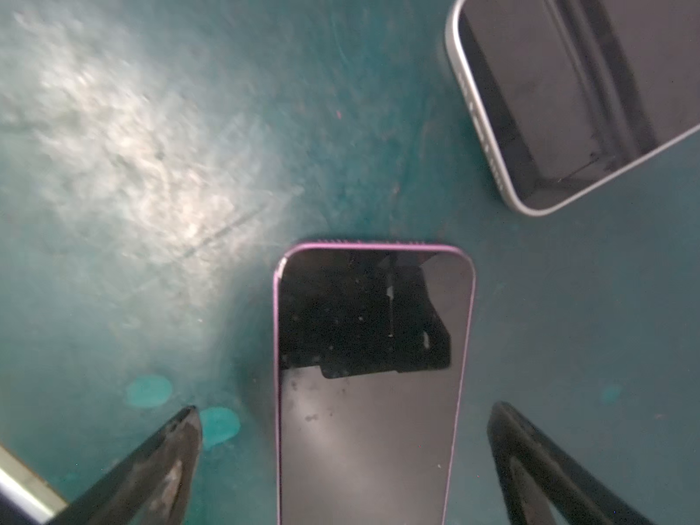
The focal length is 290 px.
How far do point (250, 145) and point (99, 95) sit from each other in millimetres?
48

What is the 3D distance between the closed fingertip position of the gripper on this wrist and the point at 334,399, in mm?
25

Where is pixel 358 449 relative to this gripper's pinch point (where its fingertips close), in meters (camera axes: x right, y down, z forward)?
(0.006, 0.026, 0.032)

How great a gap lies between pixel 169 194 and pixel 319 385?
0.283 ft

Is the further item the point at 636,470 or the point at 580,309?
the point at 636,470

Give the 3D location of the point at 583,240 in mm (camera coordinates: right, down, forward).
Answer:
(94, -8, 122)

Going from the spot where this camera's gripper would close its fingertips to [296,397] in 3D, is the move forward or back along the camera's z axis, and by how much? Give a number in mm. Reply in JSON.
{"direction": "forward", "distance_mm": 23}

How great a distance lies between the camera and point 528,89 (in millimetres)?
102

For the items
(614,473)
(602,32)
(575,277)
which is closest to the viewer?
(602,32)

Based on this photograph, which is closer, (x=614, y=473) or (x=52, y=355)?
(x=52, y=355)

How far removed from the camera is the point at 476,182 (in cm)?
11.1

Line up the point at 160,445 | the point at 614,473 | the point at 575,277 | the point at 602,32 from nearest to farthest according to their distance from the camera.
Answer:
the point at 160,445, the point at 602,32, the point at 575,277, the point at 614,473

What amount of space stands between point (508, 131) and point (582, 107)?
2.7 cm

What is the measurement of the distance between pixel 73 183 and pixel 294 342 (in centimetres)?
9.0

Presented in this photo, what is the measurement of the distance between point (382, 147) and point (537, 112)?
0.181 ft

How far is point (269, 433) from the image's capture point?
126 millimetres

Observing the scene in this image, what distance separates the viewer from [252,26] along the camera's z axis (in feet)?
0.294

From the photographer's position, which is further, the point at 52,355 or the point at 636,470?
the point at 636,470

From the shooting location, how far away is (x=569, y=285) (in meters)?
0.126

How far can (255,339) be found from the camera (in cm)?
11.5

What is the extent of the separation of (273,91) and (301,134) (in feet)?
0.050

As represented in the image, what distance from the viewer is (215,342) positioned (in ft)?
0.370

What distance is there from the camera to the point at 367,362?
0.118 meters

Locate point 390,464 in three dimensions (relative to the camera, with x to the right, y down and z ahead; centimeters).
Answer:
(1.8, 8.3, 13.3)

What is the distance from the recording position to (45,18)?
82 mm

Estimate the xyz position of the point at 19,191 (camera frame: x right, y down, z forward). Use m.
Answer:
(-0.109, -0.022, 0.092)

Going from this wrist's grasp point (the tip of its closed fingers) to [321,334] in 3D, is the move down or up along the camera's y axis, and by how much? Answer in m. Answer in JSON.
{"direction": "up", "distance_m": 0.023}
